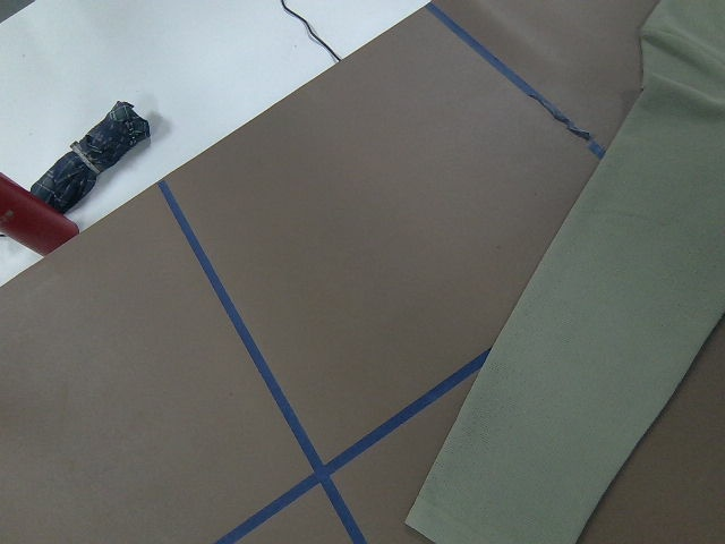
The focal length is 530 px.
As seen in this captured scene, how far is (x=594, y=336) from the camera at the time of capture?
0.465 m

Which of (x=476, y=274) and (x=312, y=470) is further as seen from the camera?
(x=476, y=274)

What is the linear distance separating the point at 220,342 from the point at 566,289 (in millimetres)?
342

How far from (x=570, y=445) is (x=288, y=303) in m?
0.292

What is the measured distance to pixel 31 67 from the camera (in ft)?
3.097

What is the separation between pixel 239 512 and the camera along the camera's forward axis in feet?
1.540

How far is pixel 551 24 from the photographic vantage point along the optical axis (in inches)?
24.03

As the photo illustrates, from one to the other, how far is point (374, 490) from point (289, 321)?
0.591 feet

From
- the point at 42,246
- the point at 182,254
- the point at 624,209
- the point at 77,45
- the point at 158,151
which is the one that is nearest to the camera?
the point at 624,209

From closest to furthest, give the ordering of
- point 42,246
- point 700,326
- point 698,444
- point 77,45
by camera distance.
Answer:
1. point 698,444
2. point 700,326
3. point 42,246
4. point 77,45

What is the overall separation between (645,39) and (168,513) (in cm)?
68.9

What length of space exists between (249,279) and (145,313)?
0.121m

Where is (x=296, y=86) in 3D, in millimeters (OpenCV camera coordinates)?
(-101, -284, 794)

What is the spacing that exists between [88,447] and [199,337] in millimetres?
151

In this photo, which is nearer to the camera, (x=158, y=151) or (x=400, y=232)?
(x=400, y=232)

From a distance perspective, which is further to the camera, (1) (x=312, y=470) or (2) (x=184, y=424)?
(2) (x=184, y=424)

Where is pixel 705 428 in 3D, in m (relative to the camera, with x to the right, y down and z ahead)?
(0.274, 0.123, 0.419)

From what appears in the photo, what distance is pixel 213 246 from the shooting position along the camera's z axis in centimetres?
58.7

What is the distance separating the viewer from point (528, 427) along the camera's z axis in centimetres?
44.6

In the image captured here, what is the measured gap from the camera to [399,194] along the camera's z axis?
56.4 centimetres

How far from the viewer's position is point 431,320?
1.647 feet

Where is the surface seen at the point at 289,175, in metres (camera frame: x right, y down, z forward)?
(-0.084, -0.115, 0.603)

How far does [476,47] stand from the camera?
2.033ft
